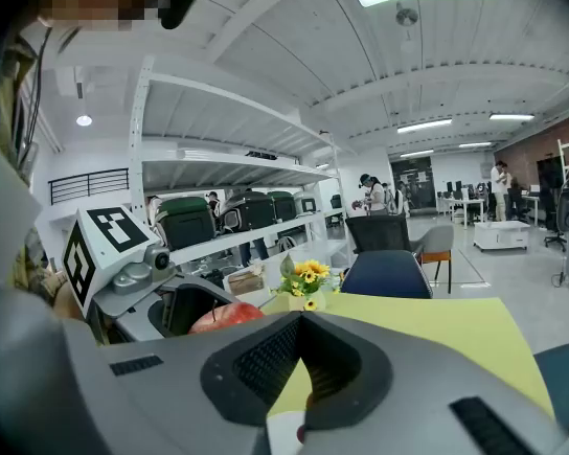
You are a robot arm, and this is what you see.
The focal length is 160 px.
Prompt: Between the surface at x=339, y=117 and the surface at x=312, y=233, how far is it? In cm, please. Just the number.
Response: 272.4

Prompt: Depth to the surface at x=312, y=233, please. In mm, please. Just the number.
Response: 2413

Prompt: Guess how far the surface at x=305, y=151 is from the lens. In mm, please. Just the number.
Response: 2060

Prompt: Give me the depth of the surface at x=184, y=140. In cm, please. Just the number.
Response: 114.8

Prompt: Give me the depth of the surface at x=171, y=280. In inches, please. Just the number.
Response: 6.0

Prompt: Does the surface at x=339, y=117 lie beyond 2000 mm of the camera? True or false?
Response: true

